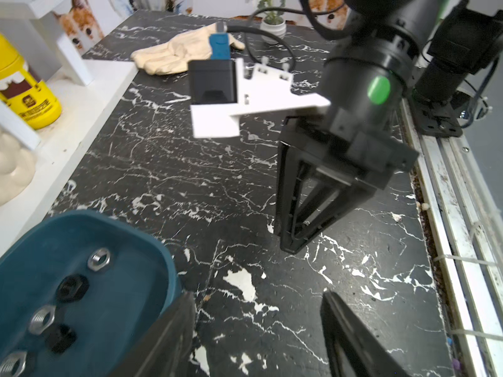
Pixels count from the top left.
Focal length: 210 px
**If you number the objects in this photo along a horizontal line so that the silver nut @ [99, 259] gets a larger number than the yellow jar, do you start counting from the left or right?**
left

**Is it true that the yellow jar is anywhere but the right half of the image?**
yes

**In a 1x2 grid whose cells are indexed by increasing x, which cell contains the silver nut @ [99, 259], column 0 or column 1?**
column 0

